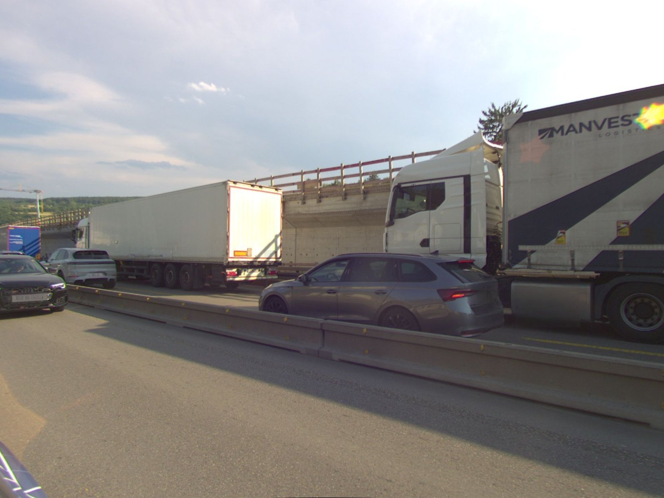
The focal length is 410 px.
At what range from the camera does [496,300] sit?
5456 millimetres

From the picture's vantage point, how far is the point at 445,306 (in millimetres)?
5510

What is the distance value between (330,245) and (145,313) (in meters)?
13.1

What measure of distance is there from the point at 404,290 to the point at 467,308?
3.09 ft

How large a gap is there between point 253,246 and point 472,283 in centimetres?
1044

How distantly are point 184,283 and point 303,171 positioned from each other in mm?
8276

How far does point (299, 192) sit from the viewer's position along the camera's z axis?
2144 cm

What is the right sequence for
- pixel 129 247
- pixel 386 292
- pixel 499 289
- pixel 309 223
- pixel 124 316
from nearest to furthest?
1. pixel 499 289
2. pixel 386 292
3. pixel 124 316
4. pixel 129 247
5. pixel 309 223

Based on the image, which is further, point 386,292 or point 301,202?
point 301,202

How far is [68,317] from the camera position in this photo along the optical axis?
967 centimetres

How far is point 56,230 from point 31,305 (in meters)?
47.0

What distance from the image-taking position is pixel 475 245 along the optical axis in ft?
27.6

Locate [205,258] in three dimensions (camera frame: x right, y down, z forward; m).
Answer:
(-4.68, 0.35, 15.22)

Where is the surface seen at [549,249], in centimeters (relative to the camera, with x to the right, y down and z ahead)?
(396, 1, 757)

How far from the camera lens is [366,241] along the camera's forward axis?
20.1 m

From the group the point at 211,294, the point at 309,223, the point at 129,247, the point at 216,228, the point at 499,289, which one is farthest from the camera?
the point at 309,223

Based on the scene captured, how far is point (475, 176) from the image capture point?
8.45m

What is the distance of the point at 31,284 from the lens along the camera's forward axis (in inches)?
412

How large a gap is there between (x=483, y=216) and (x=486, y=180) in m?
0.68

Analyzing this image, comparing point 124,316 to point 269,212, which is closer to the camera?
point 124,316

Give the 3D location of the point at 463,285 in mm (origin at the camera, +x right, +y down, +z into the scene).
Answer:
(1758, 480, 5569)

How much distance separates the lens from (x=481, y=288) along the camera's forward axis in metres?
5.43

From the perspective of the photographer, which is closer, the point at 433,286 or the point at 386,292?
the point at 433,286
